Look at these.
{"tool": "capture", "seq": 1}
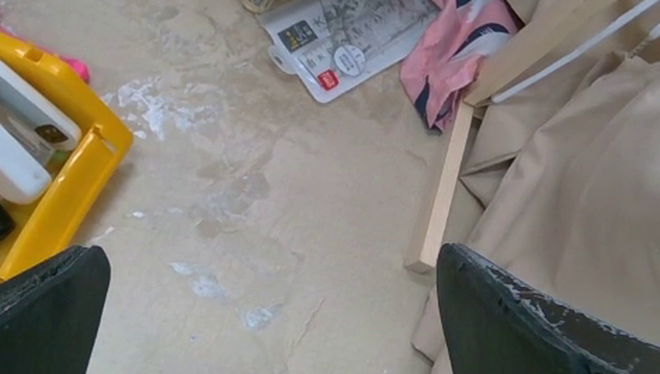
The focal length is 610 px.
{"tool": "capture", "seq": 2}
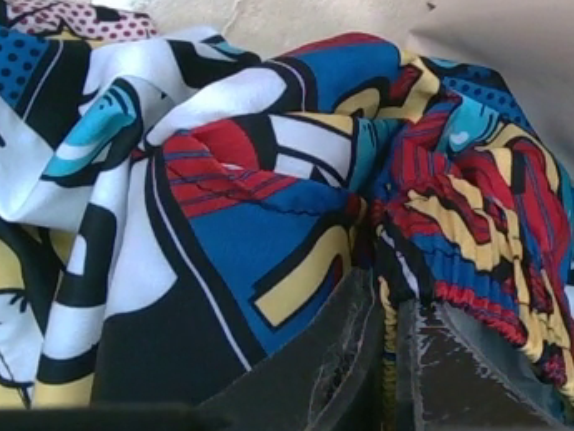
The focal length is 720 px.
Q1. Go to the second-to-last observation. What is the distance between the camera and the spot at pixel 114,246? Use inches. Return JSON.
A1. {"result_in": 14.1}

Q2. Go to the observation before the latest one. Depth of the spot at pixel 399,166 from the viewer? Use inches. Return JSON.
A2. {"result_in": 17.1}

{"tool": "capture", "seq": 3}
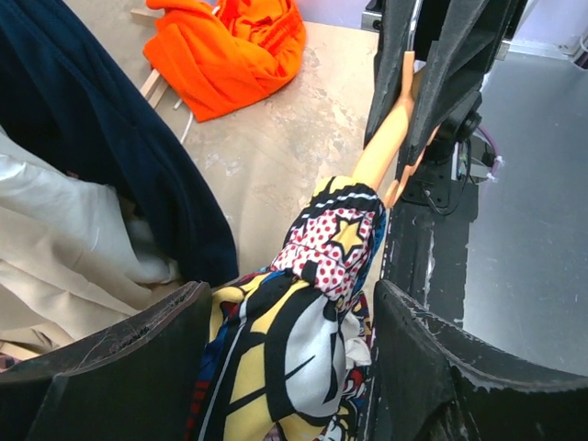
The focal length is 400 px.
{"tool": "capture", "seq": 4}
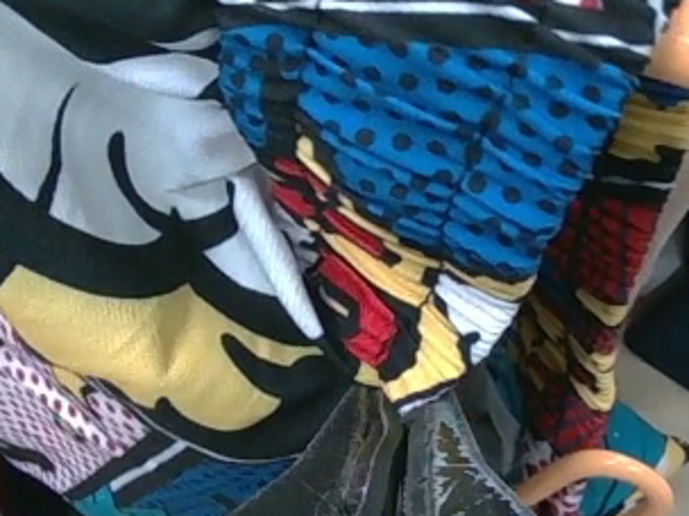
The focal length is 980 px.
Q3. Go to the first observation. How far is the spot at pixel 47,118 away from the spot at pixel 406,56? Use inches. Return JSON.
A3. {"result_in": 10.3}

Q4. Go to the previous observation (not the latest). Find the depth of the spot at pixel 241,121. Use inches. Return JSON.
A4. {"result_in": 25.7}

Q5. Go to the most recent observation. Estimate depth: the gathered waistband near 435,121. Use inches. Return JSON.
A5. {"result_in": 3.8}

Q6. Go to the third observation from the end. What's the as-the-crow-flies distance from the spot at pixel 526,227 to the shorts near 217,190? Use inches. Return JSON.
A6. {"result_in": 2.8}

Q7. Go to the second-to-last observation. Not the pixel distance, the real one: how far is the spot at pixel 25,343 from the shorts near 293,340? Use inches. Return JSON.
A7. {"result_in": 19.9}

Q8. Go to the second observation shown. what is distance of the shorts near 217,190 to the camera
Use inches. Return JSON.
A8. {"result_in": 6.6}

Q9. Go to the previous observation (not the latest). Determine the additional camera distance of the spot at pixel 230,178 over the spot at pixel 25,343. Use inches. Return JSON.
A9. {"result_in": 4.6}

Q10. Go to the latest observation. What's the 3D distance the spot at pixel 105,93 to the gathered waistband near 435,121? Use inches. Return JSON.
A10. {"result_in": 1.7}

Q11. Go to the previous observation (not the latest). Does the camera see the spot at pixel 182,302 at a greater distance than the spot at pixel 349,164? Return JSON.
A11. {"result": false}

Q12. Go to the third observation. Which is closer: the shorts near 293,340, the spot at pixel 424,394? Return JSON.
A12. {"result": "spot at pixel 424,394"}

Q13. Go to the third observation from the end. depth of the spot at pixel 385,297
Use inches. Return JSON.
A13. {"result_in": 5.0}

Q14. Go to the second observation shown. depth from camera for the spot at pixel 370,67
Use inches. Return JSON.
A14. {"result_in": 7.2}

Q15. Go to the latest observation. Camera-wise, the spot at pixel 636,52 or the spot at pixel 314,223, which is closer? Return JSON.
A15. {"result": "spot at pixel 636,52"}

